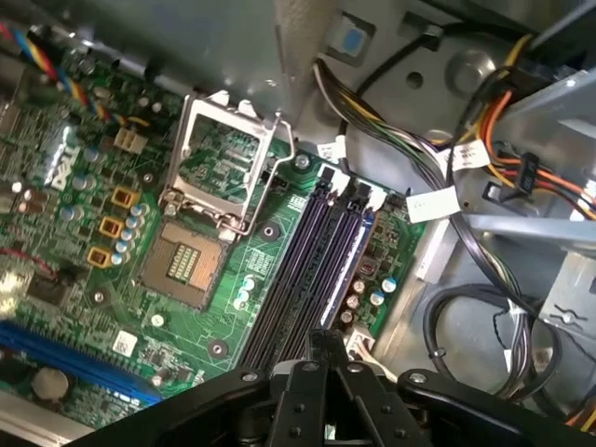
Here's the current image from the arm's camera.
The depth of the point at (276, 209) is 8 inches.
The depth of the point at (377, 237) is 8 inches.
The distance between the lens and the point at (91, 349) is 8 inches.
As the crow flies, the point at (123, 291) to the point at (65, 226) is 2 inches.
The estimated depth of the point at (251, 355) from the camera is 8 inches.
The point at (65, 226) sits 8 inches from the camera.
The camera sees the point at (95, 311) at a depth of 8 inches.
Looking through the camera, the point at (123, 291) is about 8 inches away.
